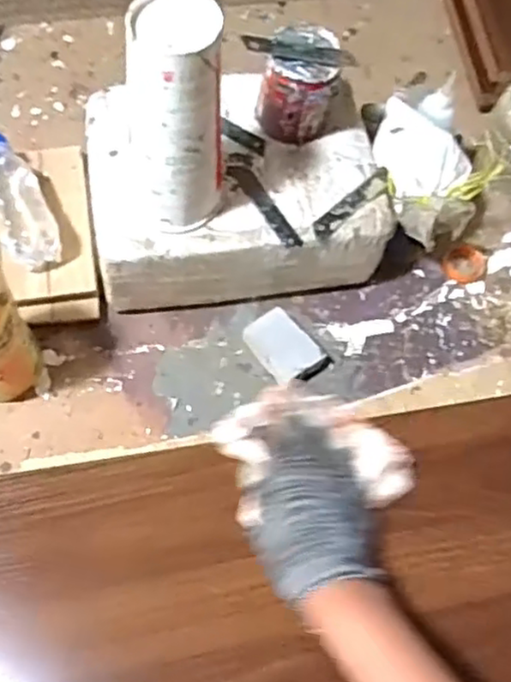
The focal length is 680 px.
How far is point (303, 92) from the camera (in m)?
0.565
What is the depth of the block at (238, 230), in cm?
65.2
